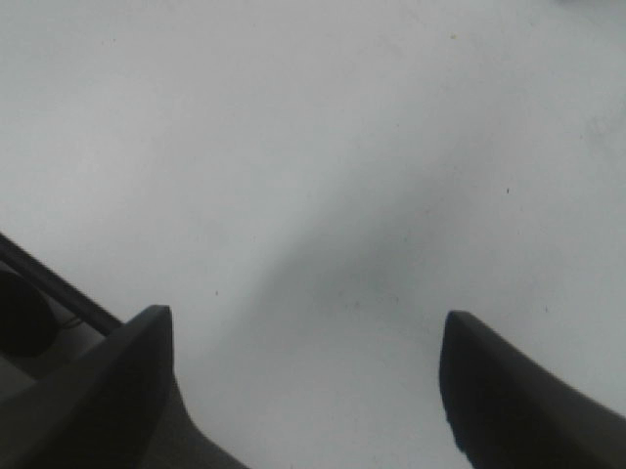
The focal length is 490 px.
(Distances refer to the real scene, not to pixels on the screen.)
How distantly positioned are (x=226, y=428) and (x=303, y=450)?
47 millimetres

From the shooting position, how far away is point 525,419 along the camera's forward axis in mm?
85

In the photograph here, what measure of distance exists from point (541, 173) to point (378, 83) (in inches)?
4.64

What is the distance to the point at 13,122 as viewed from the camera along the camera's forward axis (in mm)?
258

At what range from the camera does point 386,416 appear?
0.965ft

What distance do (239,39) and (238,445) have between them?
22.9cm

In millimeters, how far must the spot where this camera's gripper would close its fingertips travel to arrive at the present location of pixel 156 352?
37

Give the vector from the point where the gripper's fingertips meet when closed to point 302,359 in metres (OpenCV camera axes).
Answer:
(-0.006, 0.051, 0.164)

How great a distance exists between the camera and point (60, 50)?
0.855ft

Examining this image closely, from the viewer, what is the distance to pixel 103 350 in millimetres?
91

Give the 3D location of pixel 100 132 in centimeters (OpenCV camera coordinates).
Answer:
(-11.5, -4.5, 26.4)

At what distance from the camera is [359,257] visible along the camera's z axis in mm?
288

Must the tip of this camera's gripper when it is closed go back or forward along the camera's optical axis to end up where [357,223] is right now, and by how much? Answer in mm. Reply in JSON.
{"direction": "forward", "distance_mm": 167}

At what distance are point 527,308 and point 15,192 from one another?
0.303 meters

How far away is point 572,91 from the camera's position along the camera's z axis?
1.017 ft

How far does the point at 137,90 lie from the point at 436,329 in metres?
0.221

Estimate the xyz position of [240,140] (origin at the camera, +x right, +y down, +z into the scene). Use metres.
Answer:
(-0.041, -0.043, 0.274)

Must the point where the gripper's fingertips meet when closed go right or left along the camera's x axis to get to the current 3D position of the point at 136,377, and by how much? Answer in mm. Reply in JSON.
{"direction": "left", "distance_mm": 33}

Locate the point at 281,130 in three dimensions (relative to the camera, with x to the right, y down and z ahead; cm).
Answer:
(-1.8, -4.9, 27.8)

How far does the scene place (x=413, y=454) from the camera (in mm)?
298

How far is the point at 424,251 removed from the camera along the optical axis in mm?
295

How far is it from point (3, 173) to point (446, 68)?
0.253 metres
